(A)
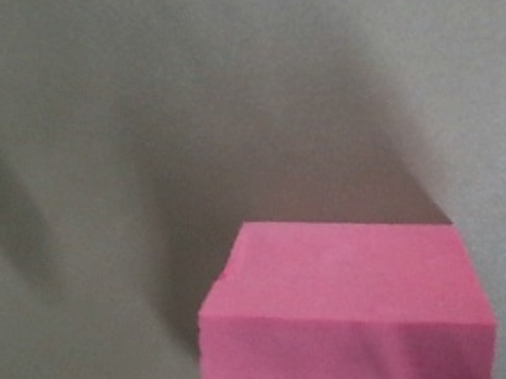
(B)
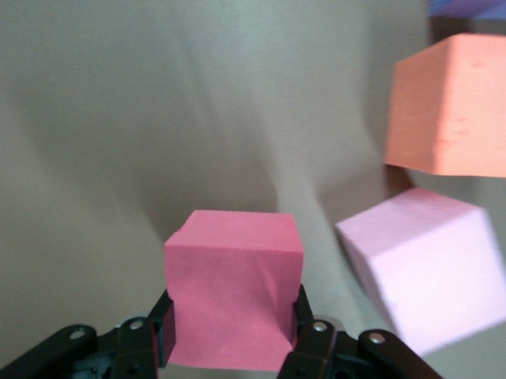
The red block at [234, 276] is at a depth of 0.133 m.
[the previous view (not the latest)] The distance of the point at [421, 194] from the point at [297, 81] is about 0.046 m.
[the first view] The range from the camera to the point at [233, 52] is 0.181 m.
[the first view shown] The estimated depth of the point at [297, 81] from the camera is 0.181 m.
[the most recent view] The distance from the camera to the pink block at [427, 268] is 0.151 m.
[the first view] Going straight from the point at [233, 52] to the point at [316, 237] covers 0.053 m.
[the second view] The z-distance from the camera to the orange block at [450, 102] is 0.137 m.
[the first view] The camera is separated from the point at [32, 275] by 0.206 m.
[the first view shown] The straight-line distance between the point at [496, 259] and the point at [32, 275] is 0.134 m.
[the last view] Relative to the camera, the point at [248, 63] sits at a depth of 0.188 m.
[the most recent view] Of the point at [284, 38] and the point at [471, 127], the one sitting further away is the point at [284, 38].
